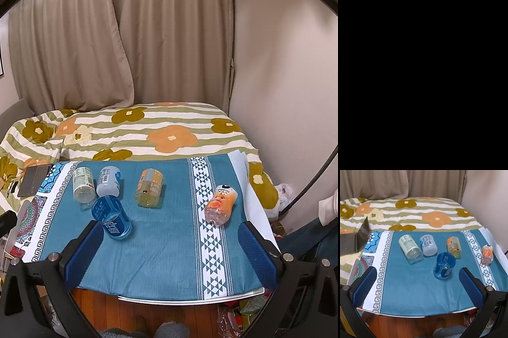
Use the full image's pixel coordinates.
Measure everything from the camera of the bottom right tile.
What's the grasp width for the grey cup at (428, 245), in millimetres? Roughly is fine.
It's about 59 millimeters across.
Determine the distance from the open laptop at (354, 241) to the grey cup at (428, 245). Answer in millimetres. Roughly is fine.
Just about 691 millimeters.
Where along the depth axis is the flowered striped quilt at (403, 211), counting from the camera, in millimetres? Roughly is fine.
The flowered striped quilt at (403, 211) sits about 1026 millimeters away.
